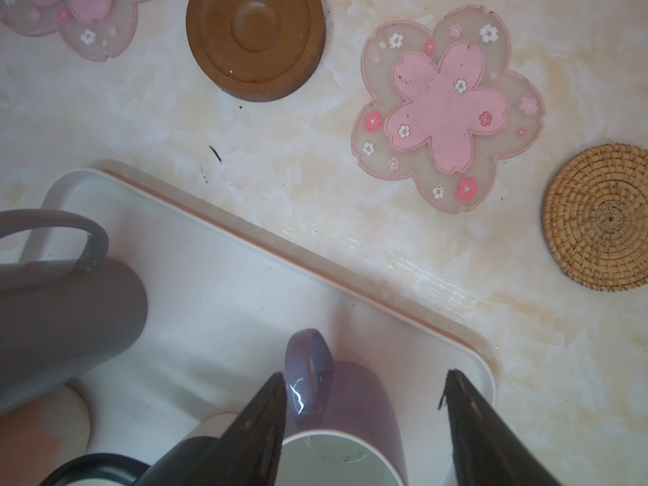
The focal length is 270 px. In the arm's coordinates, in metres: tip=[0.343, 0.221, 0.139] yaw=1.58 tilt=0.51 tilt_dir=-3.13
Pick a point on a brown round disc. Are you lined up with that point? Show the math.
Brown round disc: at (254, 40)
Where the gripper would land: (364, 310)
Offset right in the picture ≈ -0.090 m
Offset up in the picture ≈ 0.200 m
Picture right, in the arm's axes = (cos(yaw), sin(yaw)) = (cos(1.58), sin(1.58)) = (-0.009, 1.000)
Picture up, in the arm's axes = (-sin(yaw), cos(yaw)) = (-1.000, -0.009)
Move = offset right × picture right + offset up × picture up = -0.090 × (-0.009, 1.000) + 0.200 × (-1.000, -0.009) = (-0.199, -0.092) m
Target = tip + move = (0.343, 0.221) + (-0.199, -0.092) = (0.144, 0.129) m
Length of the move = √((-0.199)² + (-0.092)²) = 0.219 m
Lined up (within 0.02 m)? 0.219 ≥ 0.02, so no
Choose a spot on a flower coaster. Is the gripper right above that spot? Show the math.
Flower coaster: at (452, 114)
Where the gripper would land: (364, 310)
Offset right in the picture ≈ 0.069 m
Offset up in the picture ≈ 0.147 m
Picture right, in the arm's axes = (cos(yaw), sin(yaw)) = (cos(1.58), sin(1.58)) = (-0.009, 1.000)
Picture up, in the arm's axes = (-sin(yaw), cos(yaw)) = (-1.000, -0.009)
Move = offset right × picture right + offset up × picture up = 0.069 × (-0.009, 1.000) + 0.147 × (-1.000, -0.009) = (-0.148, 0.068) m
Target = tip + move = (0.343, 0.221) + (-0.148, 0.068) = (0.195, 0.289) m
Length of the move = √((-0.148)² + 0.068²) = 0.163 m
Lined up (within 0.02 m)? 0.163 ≥ 0.02, so no
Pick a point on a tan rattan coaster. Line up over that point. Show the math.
Tan rattan coaster: at (614, 204)
Where the gripper would land: (364, 310)
Offset right in the picture ≈ 0.196 m
Offset up in the picture ≈ 0.079 m
Picture right, in the arm's axes = (cos(yaw), sin(yaw)) = (cos(1.58), sin(1.58)) = (-0.009, 1.000)
Picture up, in the arm's axes = (-sin(yaw), cos(yaw)) = (-1.000, -0.009)
Move = offset right × picture right + offset up × picture up = 0.196 × (-0.009, 1.000) + 0.079 × (-1.000, -0.009) = (-0.081, 0.195) m
Target = tip + move = (0.343, 0.221) + (-0.081, 0.195) = (0.262, 0.416) m
Length of the move = √((-0.081)² + 0.195²) = 0.211 m
Lined up before the move (within 0.02 m)? 0.211 ≥ 0.02, so no
